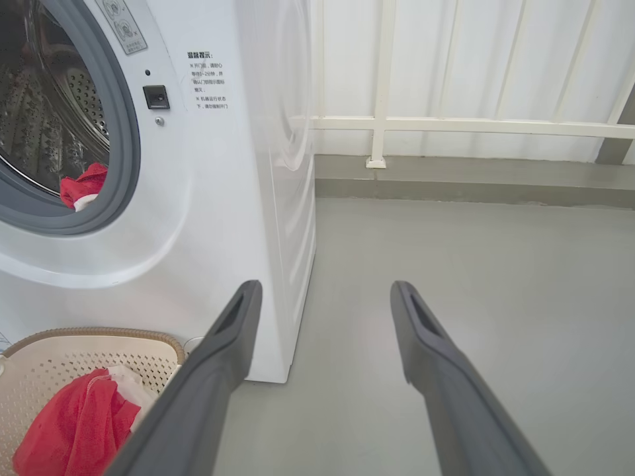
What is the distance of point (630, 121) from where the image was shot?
1060mm

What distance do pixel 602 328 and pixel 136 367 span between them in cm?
83.9

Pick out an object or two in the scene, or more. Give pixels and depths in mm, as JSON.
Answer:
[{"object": "white railing", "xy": [487, 125], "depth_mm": 1009}]

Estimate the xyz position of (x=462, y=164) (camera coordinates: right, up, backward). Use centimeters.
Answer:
(52.0, 26.6, -116.6)

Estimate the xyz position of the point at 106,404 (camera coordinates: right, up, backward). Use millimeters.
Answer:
(-279, -221, -420)

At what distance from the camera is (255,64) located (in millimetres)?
289

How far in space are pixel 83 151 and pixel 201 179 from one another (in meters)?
0.508

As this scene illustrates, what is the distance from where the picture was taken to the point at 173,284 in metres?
0.418

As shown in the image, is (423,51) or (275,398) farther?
(423,51)

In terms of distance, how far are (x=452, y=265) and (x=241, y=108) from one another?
2.200ft

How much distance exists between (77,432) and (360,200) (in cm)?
87.0

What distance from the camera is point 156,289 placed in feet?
1.402

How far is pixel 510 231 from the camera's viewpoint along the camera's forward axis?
0.905m

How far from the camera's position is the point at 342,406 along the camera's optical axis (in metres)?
0.505

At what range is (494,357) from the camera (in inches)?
22.44

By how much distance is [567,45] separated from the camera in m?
0.952

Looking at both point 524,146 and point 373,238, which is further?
point 524,146

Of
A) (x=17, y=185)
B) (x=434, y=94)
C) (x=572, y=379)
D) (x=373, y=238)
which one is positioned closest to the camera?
(x=17, y=185)
